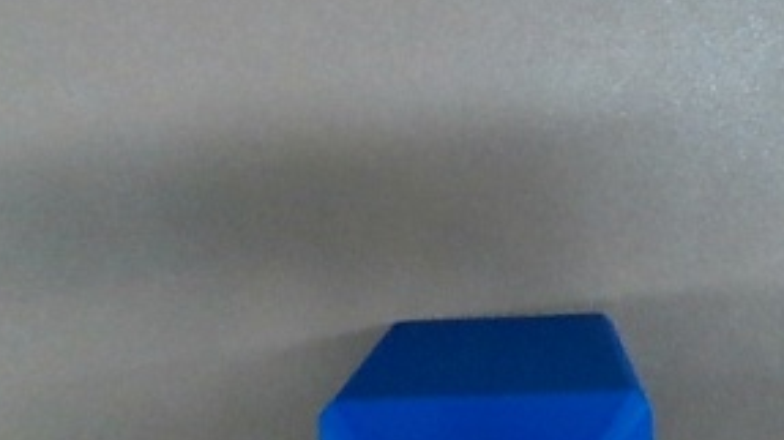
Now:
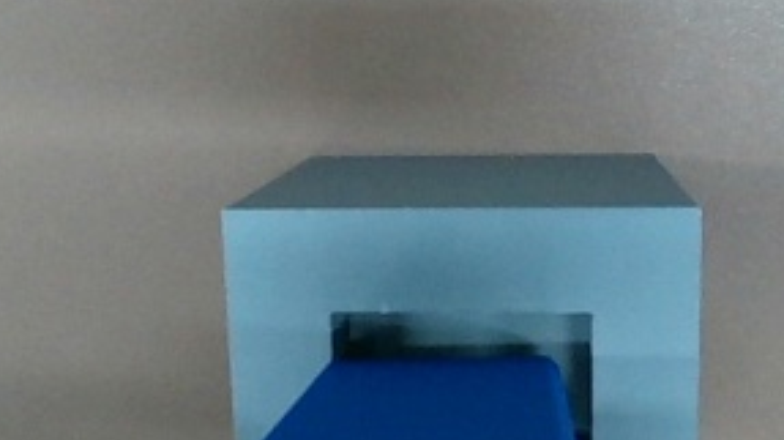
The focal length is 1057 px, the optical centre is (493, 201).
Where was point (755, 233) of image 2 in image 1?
out of view
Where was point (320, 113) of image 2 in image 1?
out of view
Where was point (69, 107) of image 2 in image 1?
out of view
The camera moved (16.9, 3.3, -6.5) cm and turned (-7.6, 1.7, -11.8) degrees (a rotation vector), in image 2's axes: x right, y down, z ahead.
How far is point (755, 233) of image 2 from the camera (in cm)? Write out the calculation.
Same point in image 1: out of view, so can't triangulate
Depth ≈ 27.7 cm
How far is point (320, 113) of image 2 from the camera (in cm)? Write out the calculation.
Same point in image 1: out of view, so can't triangulate
Depth ≈ 27.6 cm
